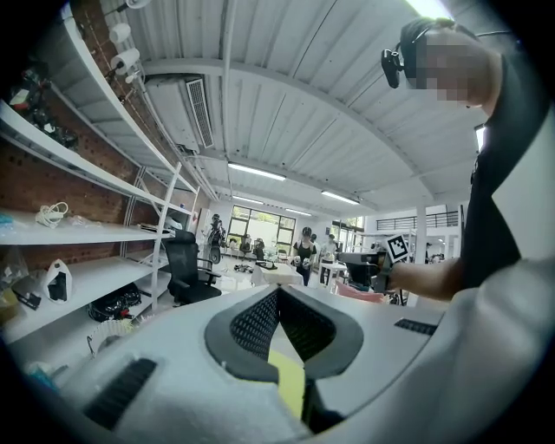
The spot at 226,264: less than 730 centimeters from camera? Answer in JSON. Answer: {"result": true}
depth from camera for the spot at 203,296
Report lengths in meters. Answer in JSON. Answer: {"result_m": 1.300}
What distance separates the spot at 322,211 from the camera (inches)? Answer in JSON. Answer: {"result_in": 198.8}
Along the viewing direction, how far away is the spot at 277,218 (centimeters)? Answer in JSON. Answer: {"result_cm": 510.4}
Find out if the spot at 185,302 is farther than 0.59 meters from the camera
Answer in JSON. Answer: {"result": true}
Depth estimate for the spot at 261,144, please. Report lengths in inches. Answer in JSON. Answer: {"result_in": 89.6}
